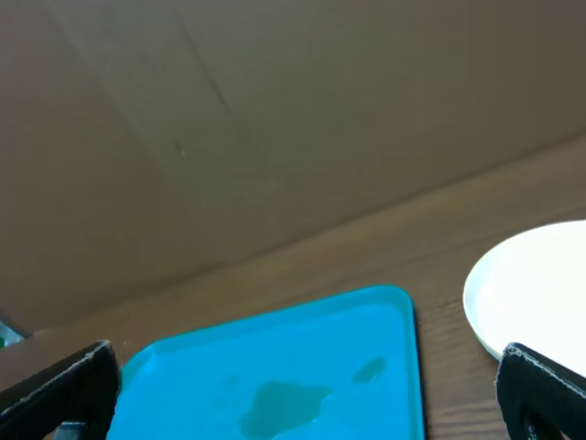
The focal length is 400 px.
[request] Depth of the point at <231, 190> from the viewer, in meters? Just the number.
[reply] 0.661
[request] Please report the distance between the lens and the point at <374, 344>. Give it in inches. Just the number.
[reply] 15.8
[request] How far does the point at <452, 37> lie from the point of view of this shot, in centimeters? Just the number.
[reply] 50.3
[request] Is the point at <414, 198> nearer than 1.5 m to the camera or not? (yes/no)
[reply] Yes.
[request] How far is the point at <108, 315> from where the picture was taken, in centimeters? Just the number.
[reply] 80.4
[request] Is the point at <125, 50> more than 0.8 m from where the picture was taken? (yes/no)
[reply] No.
